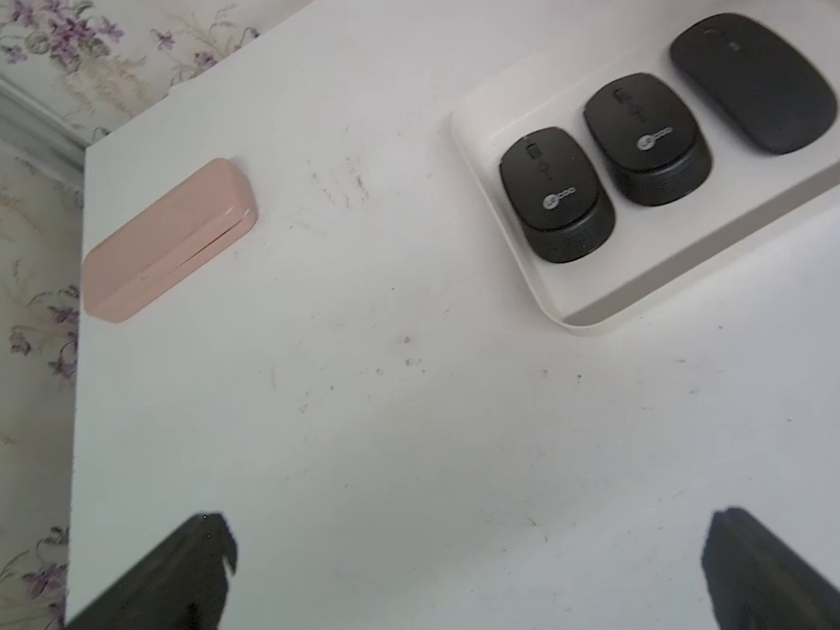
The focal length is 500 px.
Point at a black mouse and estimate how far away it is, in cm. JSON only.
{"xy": [745, 66], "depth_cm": 31.6}
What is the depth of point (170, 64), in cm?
57.1
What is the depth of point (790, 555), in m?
0.08
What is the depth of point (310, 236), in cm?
41.3
